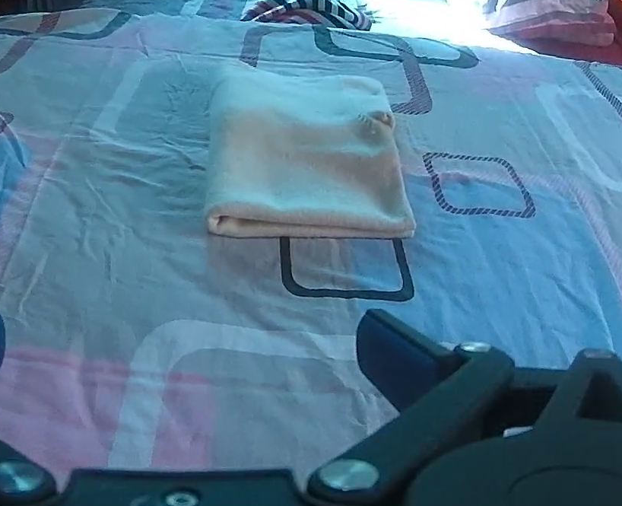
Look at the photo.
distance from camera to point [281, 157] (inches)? approx. 20.4 inches
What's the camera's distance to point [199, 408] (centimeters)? approx. 34.7 centimeters
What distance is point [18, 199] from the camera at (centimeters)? approx. 46.5 centimeters
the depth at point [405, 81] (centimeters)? approx. 73.8 centimeters
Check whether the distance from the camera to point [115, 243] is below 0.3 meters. no
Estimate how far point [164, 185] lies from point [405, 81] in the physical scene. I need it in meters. approx. 0.388 meters
